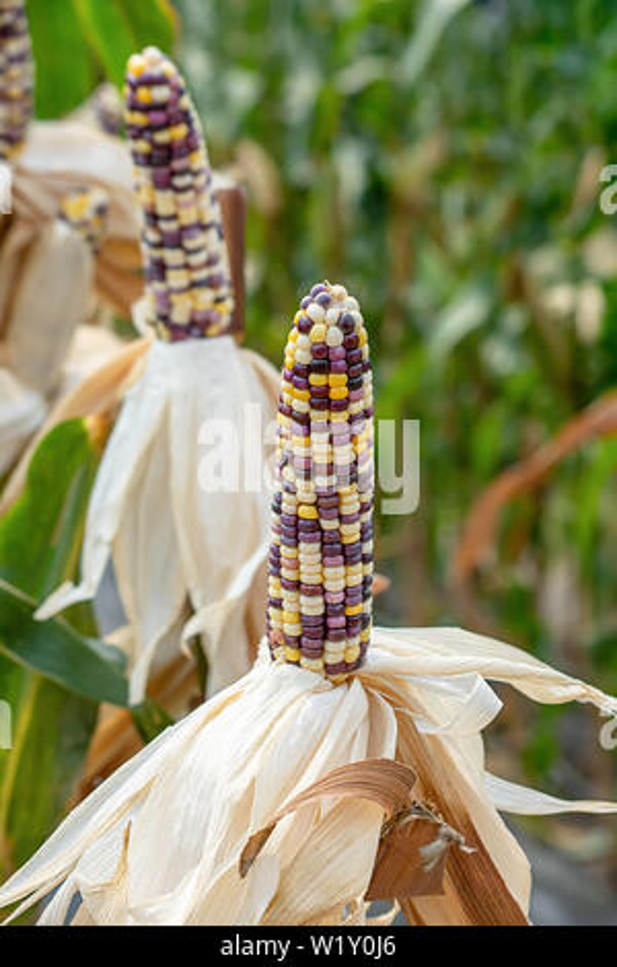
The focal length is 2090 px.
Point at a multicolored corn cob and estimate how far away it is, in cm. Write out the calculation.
Location: (325, 492)
Opposite edges: (321, 673), (325, 282)
Span in the image = sqrt((325 - 321)^2 + (673 - 282)^2) = 391 px
Actual span ≈ 16.5 cm
Distance = focal length * actual span / span in the image = 2090 * 16.5 / 391 = 88.2 cm
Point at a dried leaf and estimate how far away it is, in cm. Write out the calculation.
Location: (346, 786)
Opposite edges: (241, 854), (408, 766)
Span in the image = sqrt((408 - 241)^2 + (854 - 766)^2) = 189 px
Actual span ≈ 7.7 cm
Distance = focal length * actual span / span in the image = 2090 * 7.7 / 189 = 85.1 cm
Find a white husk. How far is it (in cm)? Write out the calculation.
Location: (179, 509)
Opposite edges: (138, 698), (192, 340)
Span in the image = sqrt((192 - 138)^2 + (698 - 340)^2) = 362 px
Actual span ≈ 18.5 cm
Distance = focal length * actual span / span in the image = 2090 * 18.5 / 362 = 106.8 cm
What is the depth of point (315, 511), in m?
0.89
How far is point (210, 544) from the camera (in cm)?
106.0
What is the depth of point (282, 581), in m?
0.90
